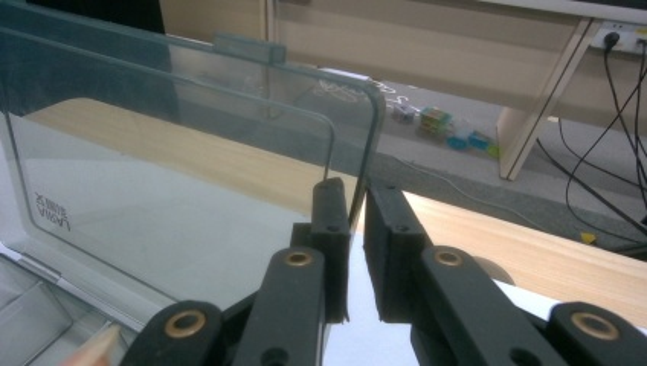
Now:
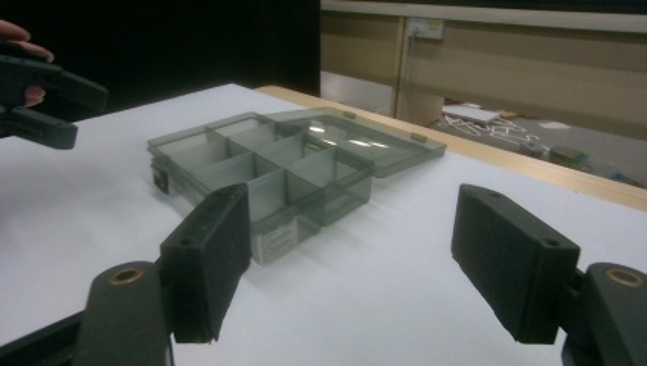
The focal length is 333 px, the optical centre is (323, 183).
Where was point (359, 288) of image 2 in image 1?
out of view
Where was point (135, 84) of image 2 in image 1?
out of view
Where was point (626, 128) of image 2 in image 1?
[483, 94]
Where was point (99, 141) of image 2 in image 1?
out of view
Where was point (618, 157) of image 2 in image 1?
[471, 113]
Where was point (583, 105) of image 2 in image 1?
[449, 73]
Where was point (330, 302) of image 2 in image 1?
out of view
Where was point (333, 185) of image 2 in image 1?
out of view
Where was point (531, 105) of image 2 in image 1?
[405, 73]
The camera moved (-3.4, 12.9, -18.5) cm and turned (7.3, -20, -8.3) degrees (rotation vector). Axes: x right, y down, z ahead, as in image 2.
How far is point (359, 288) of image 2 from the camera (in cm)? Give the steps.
Same point in image 1: out of view, so can't triangulate
Depth ≈ 22.7 cm
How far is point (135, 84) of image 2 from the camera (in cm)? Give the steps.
Same point in image 1: out of view, so can't triangulate
Depth ≈ 89.5 cm
